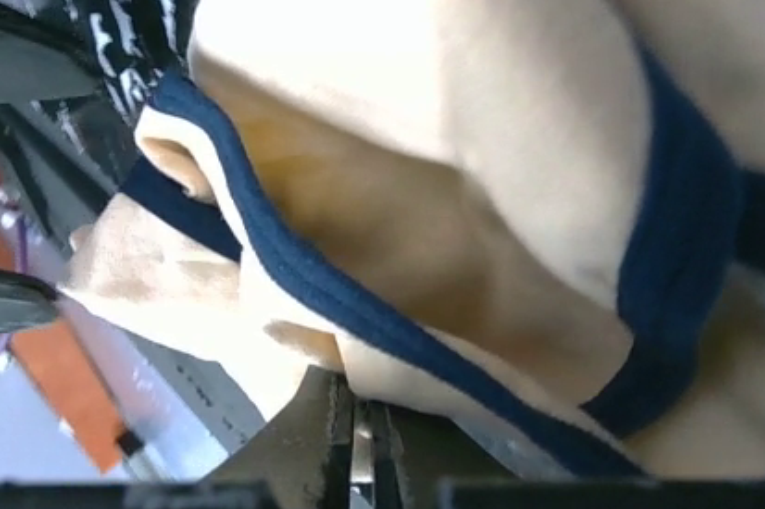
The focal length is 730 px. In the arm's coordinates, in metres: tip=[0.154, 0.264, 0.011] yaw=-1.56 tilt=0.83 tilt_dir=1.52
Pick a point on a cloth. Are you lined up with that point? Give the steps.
Cloth: at (521, 152)
Going straight down, the gripper lands at: (380, 335)
Offset right in the picture: about 0.031 m
Offset up in the picture: about 0.072 m
Picture right, in the arm's axes = (cos(yaw), sin(yaw)) = (cos(-1.56), sin(-1.56)) = (0.011, -1.000)
Picture up, in the arm's axes = (-sin(yaw), cos(yaw)) = (1.000, 0.011)
Move = offset right * picture right + offset up * picture up = 0.031 * (0.011, -1.000) + 0.072 * (1.000, 0.011) = (0.072, -0.030) m
Target = tip + move = (0.154, 0.264) + (0.072, -0.030) = (0.226, 0.234) m
Distance to move = sqrt(0.072^2 + (-0.030)^2) = 0.078 m
Lined up (within 0.02 m)? 0.078 >= 0.02, so no
